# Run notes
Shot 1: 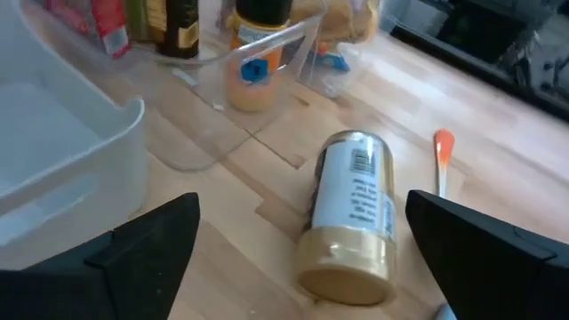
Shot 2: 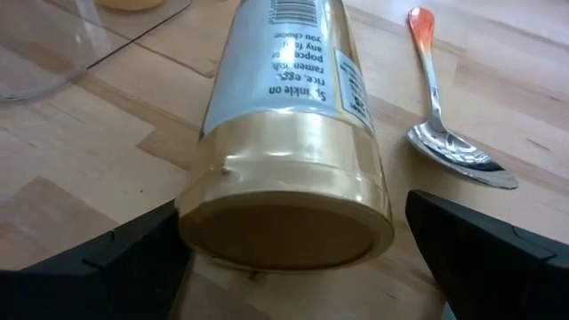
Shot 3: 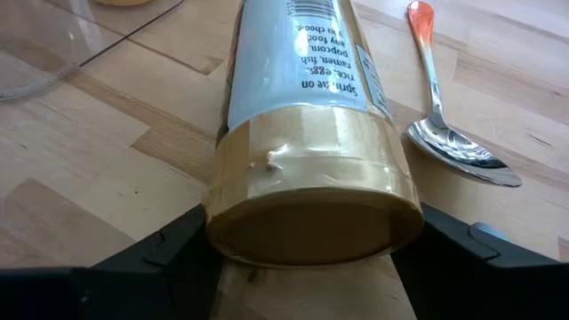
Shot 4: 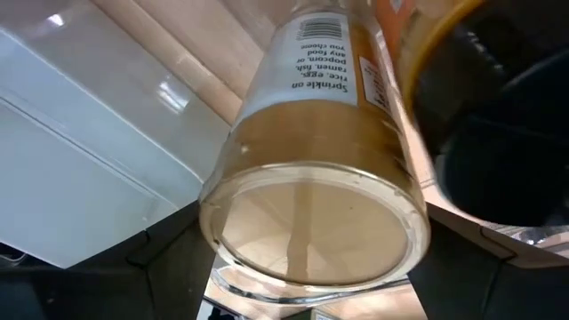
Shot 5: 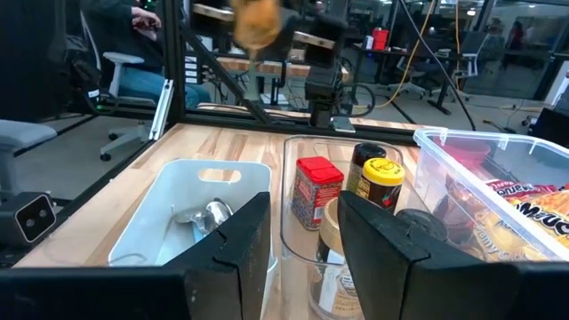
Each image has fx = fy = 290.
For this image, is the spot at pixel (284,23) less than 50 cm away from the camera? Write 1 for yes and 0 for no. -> 1
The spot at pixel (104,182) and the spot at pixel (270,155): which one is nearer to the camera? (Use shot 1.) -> spot at pixel (104,182)
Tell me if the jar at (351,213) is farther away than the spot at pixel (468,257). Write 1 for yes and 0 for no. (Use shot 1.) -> 1
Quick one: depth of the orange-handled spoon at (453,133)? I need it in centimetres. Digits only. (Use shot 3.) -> 14.6
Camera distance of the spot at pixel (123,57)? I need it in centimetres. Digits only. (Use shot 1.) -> 29.6
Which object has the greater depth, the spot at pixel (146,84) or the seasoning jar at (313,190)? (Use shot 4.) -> spot at pixel (146,84)
